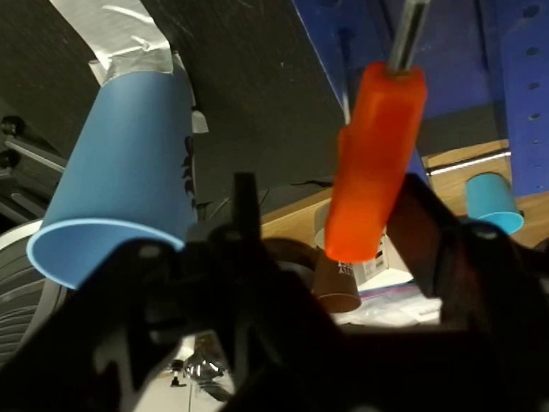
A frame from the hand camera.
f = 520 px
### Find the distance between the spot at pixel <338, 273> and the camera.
about 38.8 in

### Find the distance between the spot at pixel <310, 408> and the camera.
about 2.9 in

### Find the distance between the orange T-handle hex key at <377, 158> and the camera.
about 5.8 in

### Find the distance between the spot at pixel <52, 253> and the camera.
about 10.8 in

